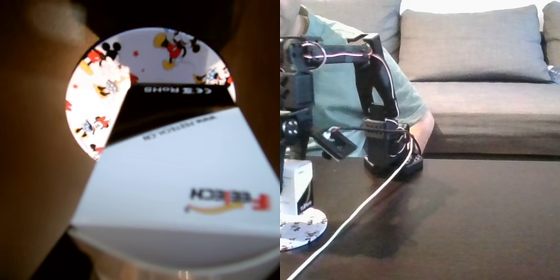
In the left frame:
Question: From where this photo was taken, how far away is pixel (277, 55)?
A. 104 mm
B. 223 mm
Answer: A

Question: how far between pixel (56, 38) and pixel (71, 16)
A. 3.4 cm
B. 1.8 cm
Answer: B

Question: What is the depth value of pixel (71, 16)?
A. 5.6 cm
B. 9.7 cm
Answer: B

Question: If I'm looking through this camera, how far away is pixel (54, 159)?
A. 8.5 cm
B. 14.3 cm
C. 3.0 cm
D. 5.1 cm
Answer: B

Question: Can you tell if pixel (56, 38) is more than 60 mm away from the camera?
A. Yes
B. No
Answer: A

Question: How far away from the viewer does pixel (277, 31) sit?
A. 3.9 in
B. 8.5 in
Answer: A

